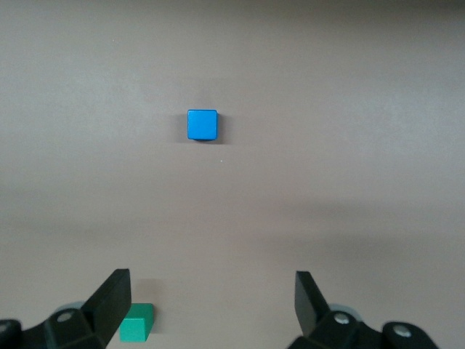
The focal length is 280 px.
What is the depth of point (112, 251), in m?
0.552
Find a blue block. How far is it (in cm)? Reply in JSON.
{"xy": [202, 121], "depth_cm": 47.5}
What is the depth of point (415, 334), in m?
0.093
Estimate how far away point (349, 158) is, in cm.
53.4
